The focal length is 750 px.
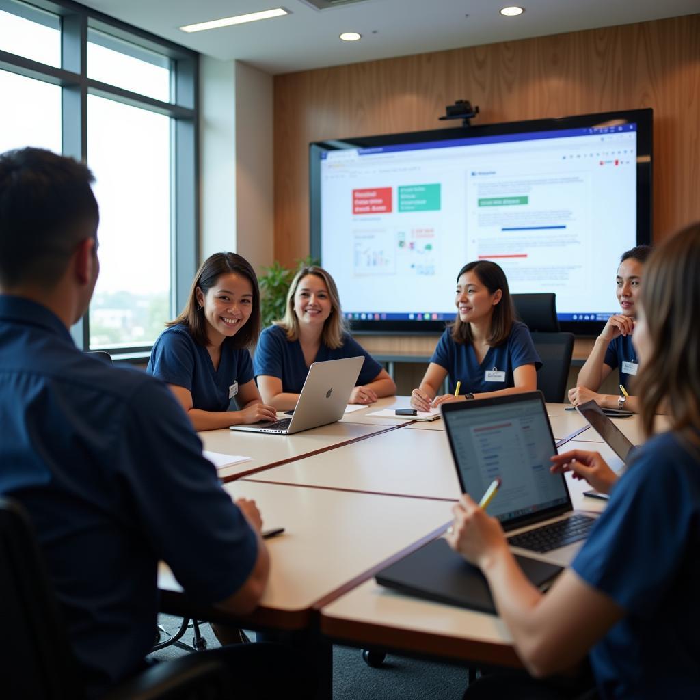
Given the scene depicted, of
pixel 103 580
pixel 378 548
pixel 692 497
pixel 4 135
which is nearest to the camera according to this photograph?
pixel 692 497

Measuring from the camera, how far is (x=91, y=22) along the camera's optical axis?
4.76 m

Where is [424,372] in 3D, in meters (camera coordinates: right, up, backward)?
(0.56, -0.17, -5.62)

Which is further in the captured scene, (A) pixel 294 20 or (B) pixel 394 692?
(A) pixel 294 20

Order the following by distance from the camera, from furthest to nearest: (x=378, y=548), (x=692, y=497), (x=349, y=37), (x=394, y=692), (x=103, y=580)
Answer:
1. (x=349, y=37)
2. (x=394, y=692)
3. (x=378, y=548)
4. (x=103, y=580)
5. (x=692, y=497)

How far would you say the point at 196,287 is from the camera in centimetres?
295

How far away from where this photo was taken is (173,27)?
491cm

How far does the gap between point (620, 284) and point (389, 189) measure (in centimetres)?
245

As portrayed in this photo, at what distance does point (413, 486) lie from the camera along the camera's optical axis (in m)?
1.88

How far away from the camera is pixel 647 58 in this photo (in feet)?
15.8

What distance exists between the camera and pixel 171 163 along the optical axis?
5738 mm

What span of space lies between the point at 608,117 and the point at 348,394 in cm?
299

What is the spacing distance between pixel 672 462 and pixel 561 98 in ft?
15.3

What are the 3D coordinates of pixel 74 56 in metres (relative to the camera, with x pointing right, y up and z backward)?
(-1.71, 1.82, -4.65)

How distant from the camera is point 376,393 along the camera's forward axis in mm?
3643

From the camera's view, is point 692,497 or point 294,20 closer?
point 692,497

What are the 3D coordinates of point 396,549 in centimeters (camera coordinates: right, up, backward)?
(9, -37, -139)

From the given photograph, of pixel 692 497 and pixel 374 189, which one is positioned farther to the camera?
pixel 374 189

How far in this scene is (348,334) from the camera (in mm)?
3787

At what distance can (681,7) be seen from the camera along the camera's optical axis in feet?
14.9

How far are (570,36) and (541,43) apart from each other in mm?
190

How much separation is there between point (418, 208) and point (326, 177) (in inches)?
31.5

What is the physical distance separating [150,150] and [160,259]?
80cm
